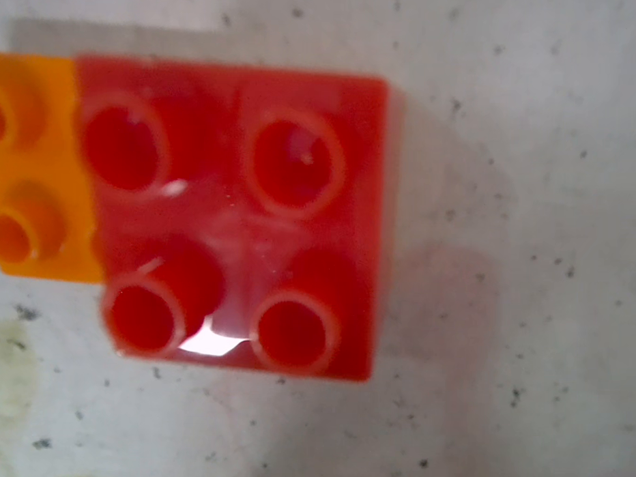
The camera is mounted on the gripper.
the point at column 54, row 346 z-depth: 99 millimeters
depth reading for the long orange brick seen at column 17, row 166: 78 millimeters
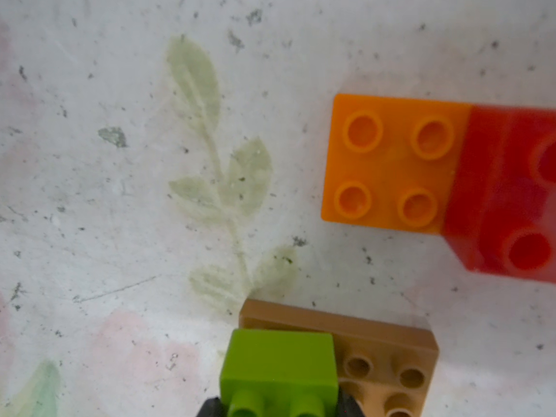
the green brick seen at column 279, row 362 z-depth: 90 millimeters
depth reading for the brown brick seen at column 393, row 377: 100 millimeters
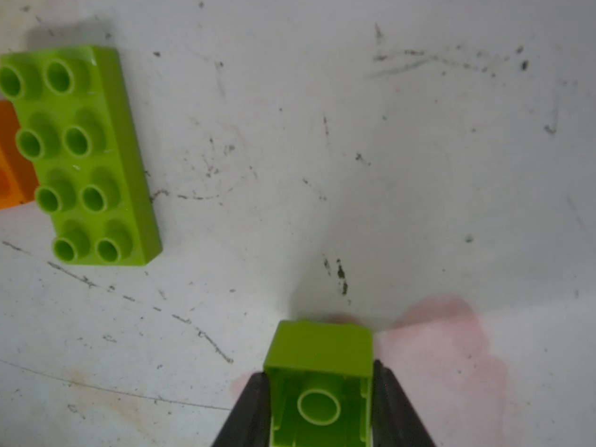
the point at column 107, row 84 z-depth: 93 millimeters
depth reading for the point at column 371, row 184: 94 millimeters
